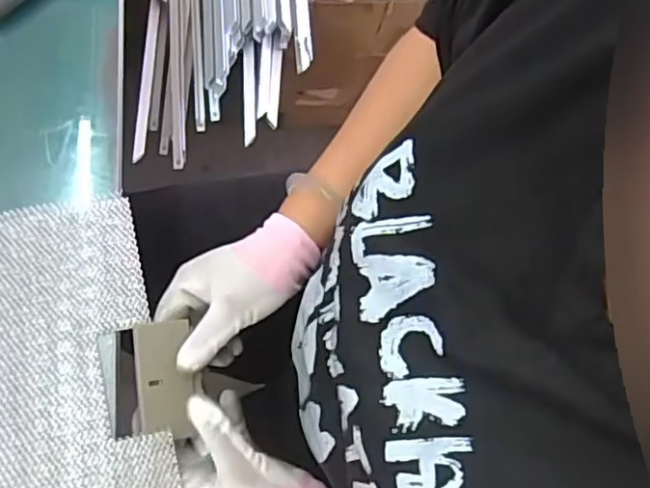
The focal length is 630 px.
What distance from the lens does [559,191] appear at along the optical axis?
27.0cm

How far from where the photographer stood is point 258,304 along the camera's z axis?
0.446 meters

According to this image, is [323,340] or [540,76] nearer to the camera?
[540,76]

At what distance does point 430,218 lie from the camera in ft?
1.005

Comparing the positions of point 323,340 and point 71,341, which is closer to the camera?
point 323,340

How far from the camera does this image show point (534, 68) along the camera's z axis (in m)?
0.277

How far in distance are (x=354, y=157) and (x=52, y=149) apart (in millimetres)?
232

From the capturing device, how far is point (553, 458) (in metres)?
0.254

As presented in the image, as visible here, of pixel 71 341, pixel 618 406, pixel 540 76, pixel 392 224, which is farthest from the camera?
pixel 71 341

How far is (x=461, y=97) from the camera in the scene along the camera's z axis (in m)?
0.302

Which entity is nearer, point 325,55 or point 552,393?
point 552,393

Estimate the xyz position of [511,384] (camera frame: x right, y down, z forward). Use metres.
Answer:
(0.074, 0.058, 0.275)

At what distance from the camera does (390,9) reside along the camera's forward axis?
33.78 inches

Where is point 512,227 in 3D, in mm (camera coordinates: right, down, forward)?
(76, -7, 284)

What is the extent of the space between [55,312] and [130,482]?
13.1cm

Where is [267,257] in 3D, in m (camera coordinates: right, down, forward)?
(-0.044, 0.010, 0.461)

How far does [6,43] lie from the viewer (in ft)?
1.680

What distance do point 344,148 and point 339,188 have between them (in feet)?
0.106

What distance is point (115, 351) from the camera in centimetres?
43.5

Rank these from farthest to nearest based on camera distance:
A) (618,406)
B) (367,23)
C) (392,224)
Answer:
(367,23), (392,224), (618,406)

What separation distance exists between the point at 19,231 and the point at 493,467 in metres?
0.352

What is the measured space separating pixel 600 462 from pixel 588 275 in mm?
69

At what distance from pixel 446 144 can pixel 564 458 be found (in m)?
0.139
